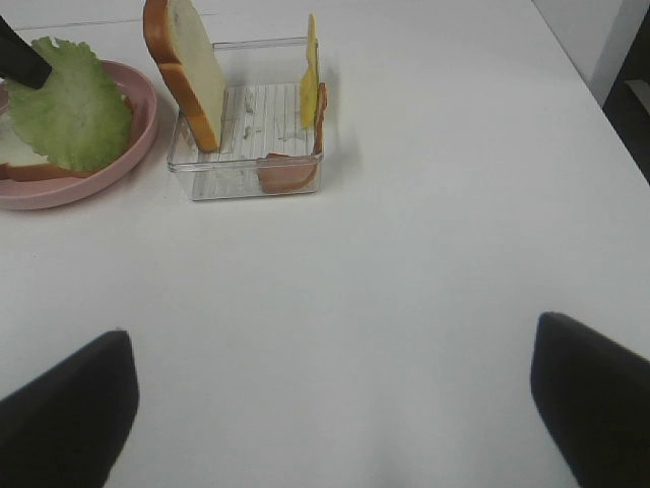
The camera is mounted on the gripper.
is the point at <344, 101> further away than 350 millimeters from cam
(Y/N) Y.
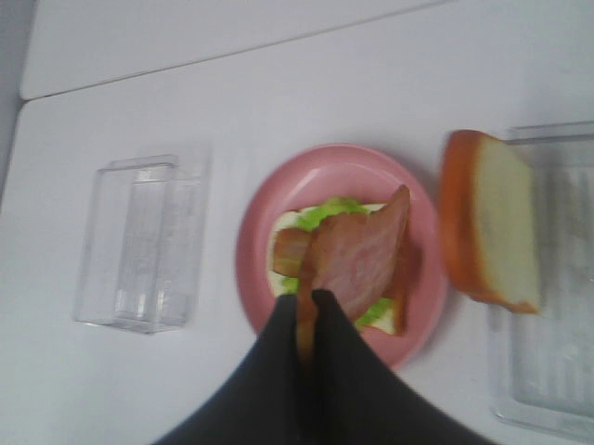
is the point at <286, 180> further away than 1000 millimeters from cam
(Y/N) N.
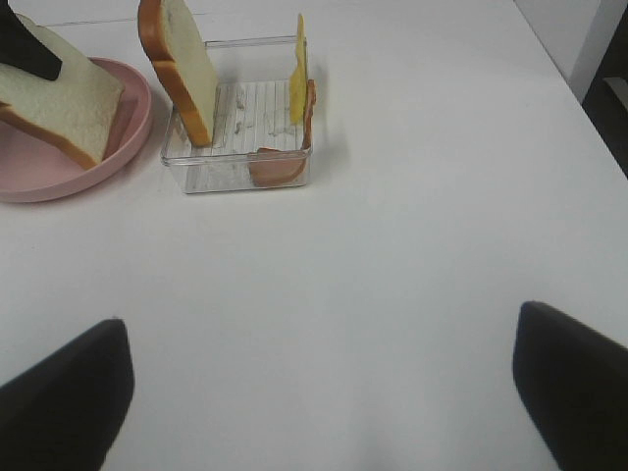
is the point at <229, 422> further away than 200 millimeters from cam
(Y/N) Y.
